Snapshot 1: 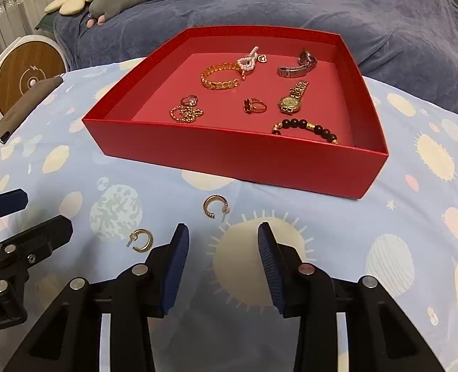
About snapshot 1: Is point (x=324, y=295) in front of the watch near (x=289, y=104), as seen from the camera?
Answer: yes
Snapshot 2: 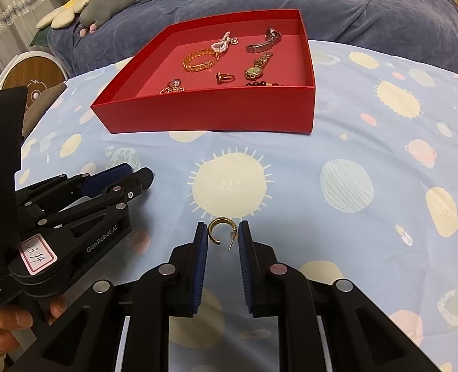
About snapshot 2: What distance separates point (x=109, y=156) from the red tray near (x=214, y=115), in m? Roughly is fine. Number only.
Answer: 0.13
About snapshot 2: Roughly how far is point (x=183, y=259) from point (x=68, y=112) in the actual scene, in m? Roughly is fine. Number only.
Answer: 0.41
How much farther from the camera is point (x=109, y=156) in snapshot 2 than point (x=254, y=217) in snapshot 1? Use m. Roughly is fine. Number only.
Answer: 0.07
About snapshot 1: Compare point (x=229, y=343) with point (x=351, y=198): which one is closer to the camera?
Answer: point (x=229, y=343)
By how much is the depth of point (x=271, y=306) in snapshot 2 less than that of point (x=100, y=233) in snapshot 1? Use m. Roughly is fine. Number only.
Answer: 0.08
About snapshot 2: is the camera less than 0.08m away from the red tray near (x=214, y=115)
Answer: no
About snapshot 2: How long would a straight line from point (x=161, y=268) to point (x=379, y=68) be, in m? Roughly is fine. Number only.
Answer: 0.34
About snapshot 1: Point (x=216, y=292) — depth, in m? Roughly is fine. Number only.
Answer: 0.12
